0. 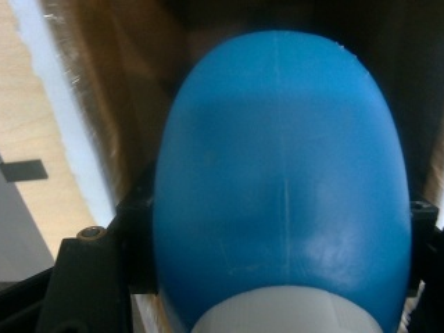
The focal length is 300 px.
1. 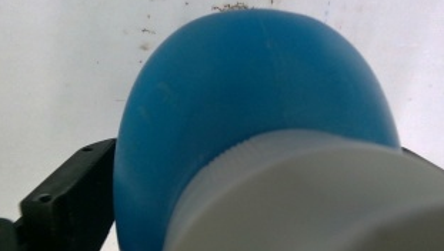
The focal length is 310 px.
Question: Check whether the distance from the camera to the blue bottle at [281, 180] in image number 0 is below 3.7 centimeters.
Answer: No.

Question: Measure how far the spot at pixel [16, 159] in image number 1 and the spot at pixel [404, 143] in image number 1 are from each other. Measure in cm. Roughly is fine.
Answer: 27 centimeters.

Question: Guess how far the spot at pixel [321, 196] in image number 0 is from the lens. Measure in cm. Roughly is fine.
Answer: 6 centimeters.

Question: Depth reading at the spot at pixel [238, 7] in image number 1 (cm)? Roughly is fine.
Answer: 21 centimeters.

